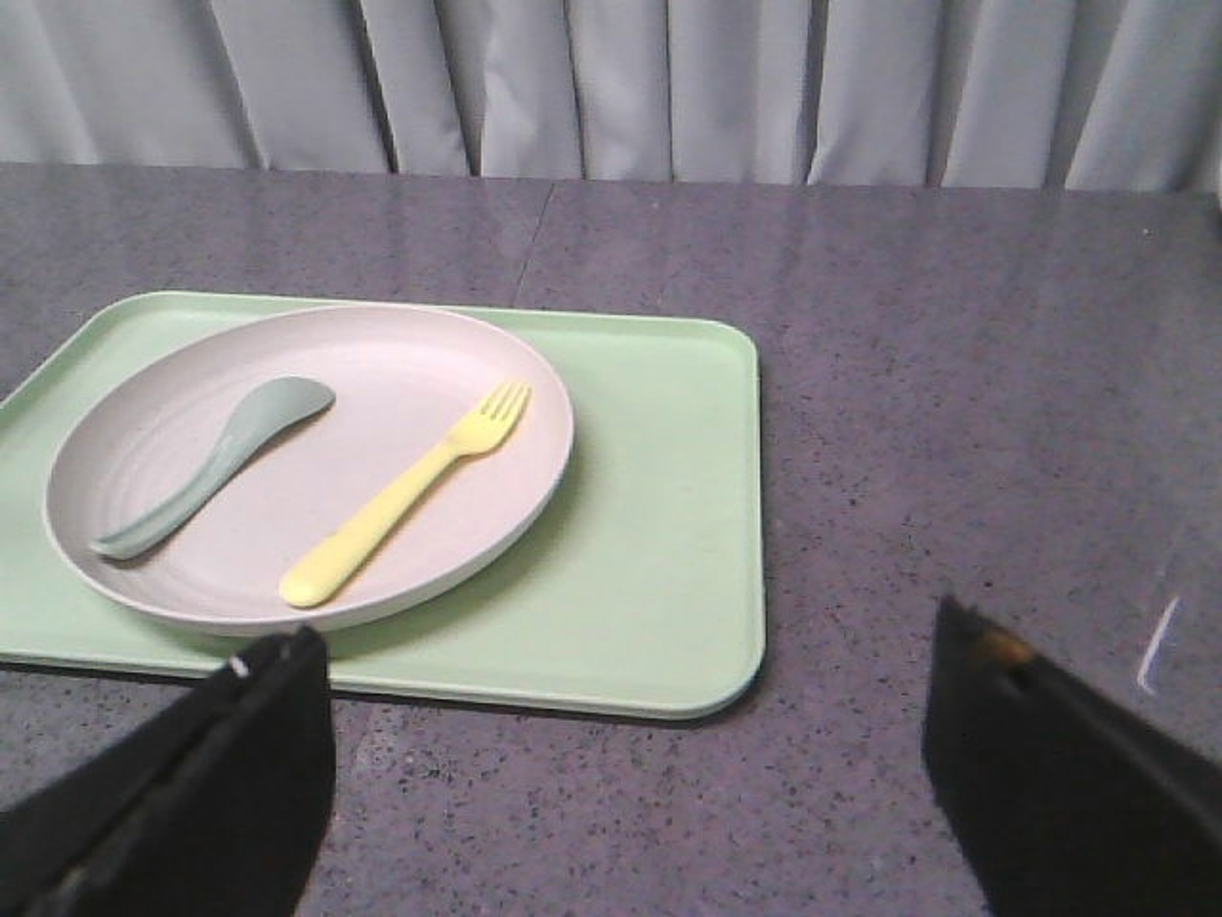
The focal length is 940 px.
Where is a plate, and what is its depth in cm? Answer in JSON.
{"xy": [405, 367], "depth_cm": 50.5}
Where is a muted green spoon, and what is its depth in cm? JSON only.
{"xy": [281, 402], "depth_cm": 46.5}
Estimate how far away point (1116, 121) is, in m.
0.67
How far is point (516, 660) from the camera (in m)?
0.36
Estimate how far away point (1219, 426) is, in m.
0.47
